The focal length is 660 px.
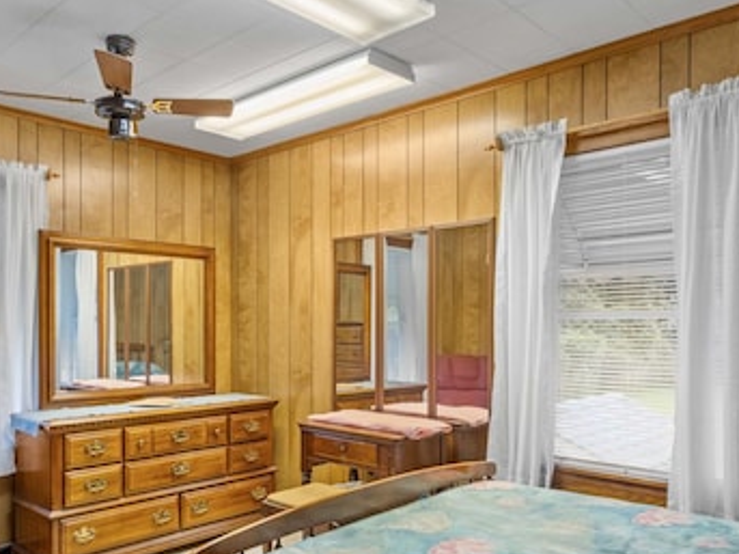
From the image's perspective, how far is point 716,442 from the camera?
2.81 m

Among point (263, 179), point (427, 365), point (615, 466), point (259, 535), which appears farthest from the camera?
point (263, 179)

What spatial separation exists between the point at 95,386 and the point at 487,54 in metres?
3.03

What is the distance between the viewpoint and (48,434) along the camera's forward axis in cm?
334

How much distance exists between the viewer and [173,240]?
4.63 meters

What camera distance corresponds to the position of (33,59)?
3.14 metres

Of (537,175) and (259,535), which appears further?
(537,175)

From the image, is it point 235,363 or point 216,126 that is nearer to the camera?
point 216,126

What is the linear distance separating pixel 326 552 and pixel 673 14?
261 centimetres

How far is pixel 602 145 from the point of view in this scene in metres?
3.33

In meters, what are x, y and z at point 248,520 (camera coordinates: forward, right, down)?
(4.22, -0.81, 1.62)

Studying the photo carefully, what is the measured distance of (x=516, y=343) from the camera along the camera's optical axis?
3411mm

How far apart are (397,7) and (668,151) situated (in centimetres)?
140

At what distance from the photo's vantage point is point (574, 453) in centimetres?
333

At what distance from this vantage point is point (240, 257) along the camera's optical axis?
5000 millimetres

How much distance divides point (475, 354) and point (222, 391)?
82.8 inches

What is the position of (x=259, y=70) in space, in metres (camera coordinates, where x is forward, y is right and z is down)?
(3.40, -0.57, -1.05)

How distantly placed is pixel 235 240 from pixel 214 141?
2.66 ft

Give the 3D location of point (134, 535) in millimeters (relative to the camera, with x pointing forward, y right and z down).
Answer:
(3610, -1362, 1499)

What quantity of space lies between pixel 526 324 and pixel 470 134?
1117mm

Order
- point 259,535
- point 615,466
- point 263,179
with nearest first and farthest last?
point 259,535 → point 615,466 → point 263,179

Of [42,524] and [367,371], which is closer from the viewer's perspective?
[42,524]

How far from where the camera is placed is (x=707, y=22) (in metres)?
3.02
